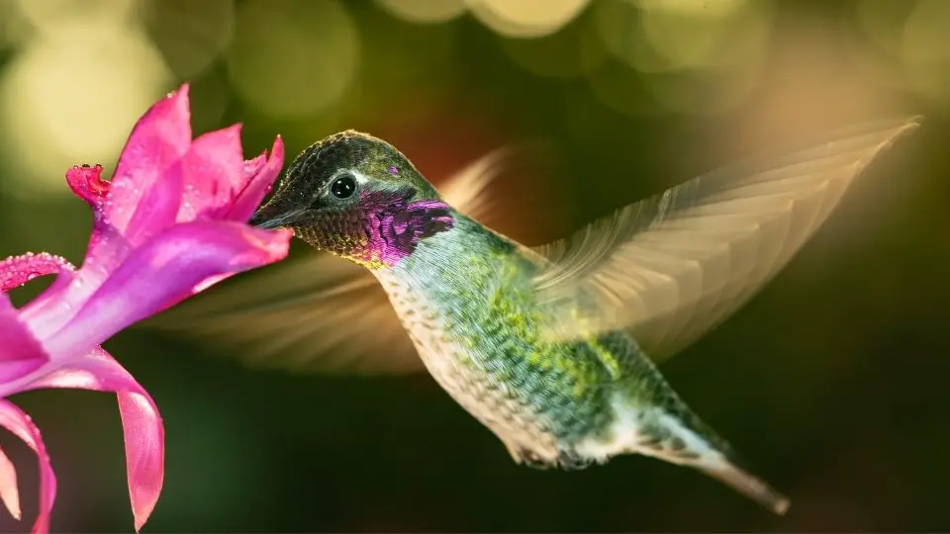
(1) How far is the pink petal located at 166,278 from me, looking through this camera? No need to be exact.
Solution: 20cm
